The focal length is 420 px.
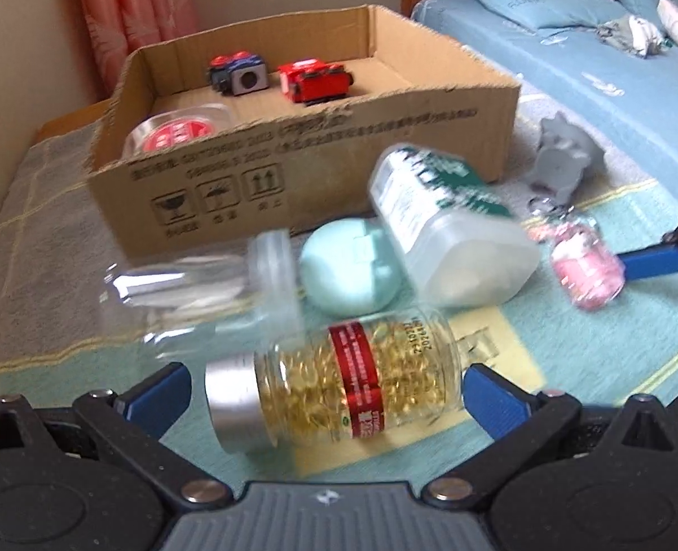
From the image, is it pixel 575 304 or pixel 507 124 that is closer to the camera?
pixel 575 304

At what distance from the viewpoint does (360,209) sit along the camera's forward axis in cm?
25.0

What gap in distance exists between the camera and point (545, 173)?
26.0cm

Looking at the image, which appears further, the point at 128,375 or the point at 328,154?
the point at 328,154

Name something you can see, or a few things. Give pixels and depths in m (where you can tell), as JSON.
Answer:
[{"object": "bed", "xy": [613, 74], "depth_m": 0.730}, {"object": "cardboard box", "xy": [308, 143], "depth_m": 0.206}, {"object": "mint round case", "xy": [351, 266], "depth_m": 0.204}, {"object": "round container", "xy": [176, 130], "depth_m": 0.237}, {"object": "clear jar", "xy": [201, 294]}]

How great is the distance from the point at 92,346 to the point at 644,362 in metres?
0.300

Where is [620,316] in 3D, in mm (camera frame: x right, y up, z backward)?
(161, -24, -201)

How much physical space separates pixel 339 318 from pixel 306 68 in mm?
227

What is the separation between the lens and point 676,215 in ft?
0.845

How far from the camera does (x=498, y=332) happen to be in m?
0.200

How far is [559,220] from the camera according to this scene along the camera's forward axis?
0.825 ft

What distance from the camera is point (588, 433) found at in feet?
0.270

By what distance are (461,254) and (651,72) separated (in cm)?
109.3

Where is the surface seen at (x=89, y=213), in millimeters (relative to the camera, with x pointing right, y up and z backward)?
(-181, 44, -266)

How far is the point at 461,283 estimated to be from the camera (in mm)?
183

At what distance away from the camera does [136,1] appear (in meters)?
0.543

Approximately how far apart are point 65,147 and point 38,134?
114 millimetres
